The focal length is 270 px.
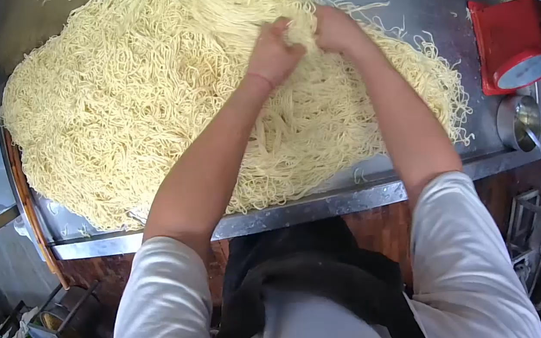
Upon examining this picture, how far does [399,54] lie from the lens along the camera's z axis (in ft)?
1.440

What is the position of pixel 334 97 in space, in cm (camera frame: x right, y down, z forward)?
(11.4, -13.0, 46.4)

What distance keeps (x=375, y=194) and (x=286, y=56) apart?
0.354 meters

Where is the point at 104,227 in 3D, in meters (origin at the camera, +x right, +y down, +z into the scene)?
(-0.443, 0.148, 0.596)

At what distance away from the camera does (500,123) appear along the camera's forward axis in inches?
20.84

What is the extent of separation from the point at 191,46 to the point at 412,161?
43.5 centimetres

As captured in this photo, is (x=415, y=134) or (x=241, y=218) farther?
(x=241, y=218)

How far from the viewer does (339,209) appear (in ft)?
1.845

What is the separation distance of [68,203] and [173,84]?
1.468ft

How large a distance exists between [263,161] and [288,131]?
7.9 cm

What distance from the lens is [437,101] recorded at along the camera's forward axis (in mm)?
499

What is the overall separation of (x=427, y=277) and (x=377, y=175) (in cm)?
35.9

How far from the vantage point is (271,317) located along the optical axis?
0.238m

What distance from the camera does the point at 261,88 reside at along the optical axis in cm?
35.8

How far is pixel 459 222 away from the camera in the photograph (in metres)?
0.230

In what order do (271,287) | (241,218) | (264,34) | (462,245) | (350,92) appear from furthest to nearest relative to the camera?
1. (241,218)
2. (350,92)
3. (264,34)
4. (271,287)
5. (462,245)

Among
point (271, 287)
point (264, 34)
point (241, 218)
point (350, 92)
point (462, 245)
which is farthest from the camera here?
point (241, 218)

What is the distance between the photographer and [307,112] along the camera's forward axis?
46.8 centimetres

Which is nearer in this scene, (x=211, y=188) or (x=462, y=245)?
(x=462, y=245)

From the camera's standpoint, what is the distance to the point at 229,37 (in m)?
0.450

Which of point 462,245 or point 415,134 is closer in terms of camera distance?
point 462,245

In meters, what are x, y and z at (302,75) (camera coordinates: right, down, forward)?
(0.052, -0.158, 0.429)

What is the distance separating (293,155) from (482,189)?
1.994 metres
